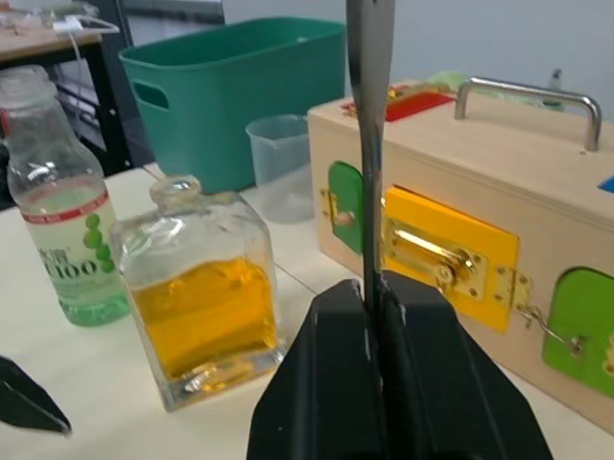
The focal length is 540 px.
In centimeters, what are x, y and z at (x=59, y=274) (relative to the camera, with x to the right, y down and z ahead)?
(-18.4, 3.3, 39.9)

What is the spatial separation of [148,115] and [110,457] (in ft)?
1.34

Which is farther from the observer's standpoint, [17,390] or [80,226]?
[80,226]

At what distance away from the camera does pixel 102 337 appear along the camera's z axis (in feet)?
1.35

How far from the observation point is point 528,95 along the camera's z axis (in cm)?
34.9

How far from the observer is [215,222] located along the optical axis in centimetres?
31.9

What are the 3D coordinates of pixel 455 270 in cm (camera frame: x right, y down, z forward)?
(9.7, 2.7, 34.7)

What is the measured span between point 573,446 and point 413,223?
165 millimetres

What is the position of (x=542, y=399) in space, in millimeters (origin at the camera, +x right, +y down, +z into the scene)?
(144, 104, 320)

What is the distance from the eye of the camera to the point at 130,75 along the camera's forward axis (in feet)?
1.98

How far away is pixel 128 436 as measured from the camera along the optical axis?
0.33 metres

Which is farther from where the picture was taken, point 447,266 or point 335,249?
point 335,249

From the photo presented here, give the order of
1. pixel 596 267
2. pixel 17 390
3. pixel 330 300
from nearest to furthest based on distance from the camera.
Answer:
pixel 330 300 < pixel 17 390 < pixel 596 267

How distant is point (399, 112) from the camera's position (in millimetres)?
405

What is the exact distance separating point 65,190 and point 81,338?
0.380 ft

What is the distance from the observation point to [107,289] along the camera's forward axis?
41.4 cm

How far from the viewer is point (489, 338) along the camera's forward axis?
34.6 centimetres

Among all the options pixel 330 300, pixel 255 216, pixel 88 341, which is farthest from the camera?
pixel 88 341

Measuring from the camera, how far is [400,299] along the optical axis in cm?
7.7

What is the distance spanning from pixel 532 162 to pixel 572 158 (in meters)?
0.02

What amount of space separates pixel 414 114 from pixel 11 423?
0.32m

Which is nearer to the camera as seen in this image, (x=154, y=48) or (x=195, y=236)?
(x=195, y=236)

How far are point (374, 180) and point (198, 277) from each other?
0.25 meters
